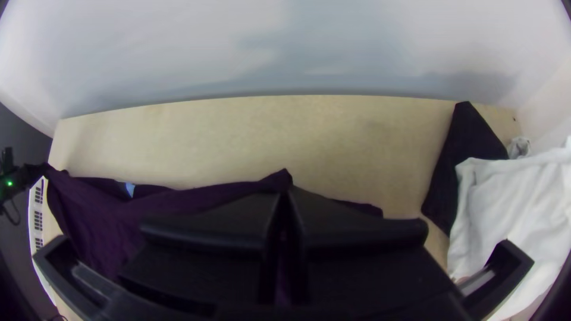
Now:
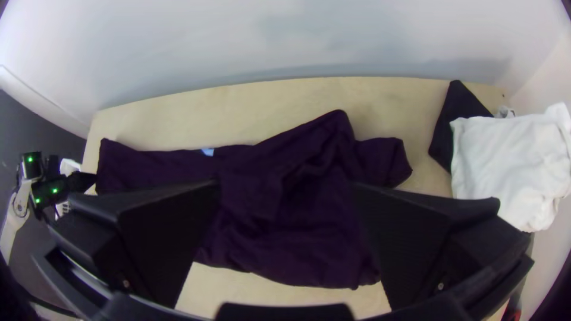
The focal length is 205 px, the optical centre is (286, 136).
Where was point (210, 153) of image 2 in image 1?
[131, 190]
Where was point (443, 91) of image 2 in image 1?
[446, 118]
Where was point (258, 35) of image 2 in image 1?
[195, 40]
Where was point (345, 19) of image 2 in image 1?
[310, 13]
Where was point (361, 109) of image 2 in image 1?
[327, 144]
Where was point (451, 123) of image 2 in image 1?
[458, 167]
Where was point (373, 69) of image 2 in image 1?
[351, 84]
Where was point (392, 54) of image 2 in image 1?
[378, 65]
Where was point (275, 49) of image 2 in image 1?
[218, 56]
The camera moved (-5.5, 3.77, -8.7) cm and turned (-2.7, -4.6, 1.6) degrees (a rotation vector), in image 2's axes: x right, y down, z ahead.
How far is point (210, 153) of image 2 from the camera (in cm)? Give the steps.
Match in image 1: (131, 190)
Lens distortion: too large to triangulate
Depth ≈ 30.7 cm
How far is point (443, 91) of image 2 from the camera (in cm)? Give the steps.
Match in image 1: (446, 118)
Lens distortion: too large to triangulate
Depth ≈ 26.9 cm
